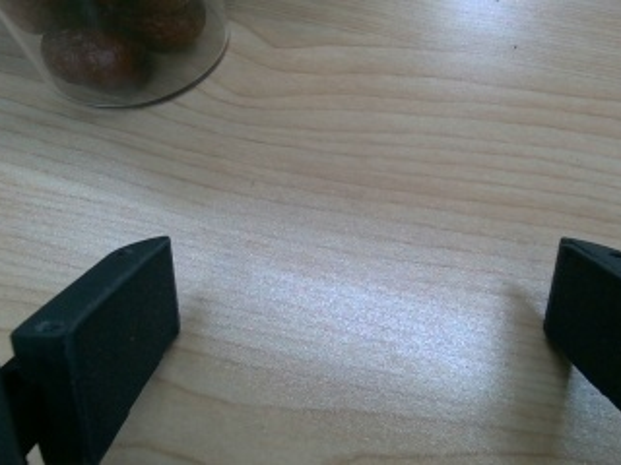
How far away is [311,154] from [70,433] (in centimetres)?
10.0

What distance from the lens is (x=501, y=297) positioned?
0.362ft

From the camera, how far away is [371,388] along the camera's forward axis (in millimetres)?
101

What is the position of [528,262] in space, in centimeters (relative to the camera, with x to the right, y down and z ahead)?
(6.0, 0.8, 11.5)

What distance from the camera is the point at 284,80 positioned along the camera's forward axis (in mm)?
154

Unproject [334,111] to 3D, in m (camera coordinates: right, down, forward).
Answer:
(0.008, -0.042, 0.146)

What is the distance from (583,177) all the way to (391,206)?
6.2 centimetres

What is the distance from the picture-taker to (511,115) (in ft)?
0.464

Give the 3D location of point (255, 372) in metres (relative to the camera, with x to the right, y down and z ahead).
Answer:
(-0.013, 0.034, 0.104)

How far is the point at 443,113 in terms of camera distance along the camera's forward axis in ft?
0.465

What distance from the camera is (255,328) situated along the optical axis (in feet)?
0.359

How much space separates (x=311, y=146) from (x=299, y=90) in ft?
0.086

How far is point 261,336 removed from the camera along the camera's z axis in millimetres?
108

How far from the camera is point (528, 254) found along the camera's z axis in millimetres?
116

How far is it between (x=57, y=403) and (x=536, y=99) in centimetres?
15.8

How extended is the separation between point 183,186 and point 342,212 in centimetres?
4.9

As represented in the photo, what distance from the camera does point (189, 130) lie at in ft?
0.460

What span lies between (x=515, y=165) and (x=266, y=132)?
8.1 centimetres
